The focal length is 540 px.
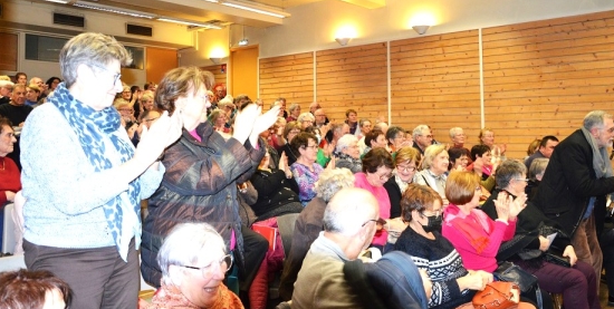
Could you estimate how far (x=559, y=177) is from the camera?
382 centimetres

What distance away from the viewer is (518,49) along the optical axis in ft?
25.2

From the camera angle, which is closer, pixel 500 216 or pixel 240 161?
pixel 240 161

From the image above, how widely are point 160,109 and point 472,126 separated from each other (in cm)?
674

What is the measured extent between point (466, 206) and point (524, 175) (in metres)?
0.73

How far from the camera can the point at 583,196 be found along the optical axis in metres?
3.74

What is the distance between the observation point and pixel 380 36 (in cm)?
920

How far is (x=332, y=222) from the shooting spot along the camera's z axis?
1880mm

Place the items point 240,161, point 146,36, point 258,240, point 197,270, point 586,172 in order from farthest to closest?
point 146,36 > point 586,172 > point 258,240 > point 240,161 > point 197,270

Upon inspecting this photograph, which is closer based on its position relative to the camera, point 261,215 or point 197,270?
point 197,270

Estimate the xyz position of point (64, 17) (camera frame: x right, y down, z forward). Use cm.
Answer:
(-473, -268, 1043)

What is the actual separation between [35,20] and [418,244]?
390 inches

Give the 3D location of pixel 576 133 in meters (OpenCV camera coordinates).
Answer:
(1.93, -0.15, 3.86)

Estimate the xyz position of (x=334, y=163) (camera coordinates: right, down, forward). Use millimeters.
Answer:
(252, 82, 4944)

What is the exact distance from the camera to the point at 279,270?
140 inches

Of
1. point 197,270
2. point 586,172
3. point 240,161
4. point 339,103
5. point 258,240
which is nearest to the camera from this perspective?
point 197,270

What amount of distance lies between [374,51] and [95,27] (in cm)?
568

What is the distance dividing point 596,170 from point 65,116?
139 inches

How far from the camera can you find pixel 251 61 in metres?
11.5

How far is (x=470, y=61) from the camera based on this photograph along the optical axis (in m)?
8.14

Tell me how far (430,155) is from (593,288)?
1593 millimetres

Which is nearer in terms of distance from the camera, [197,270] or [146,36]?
[197,270]

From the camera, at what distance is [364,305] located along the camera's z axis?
64.7 inches
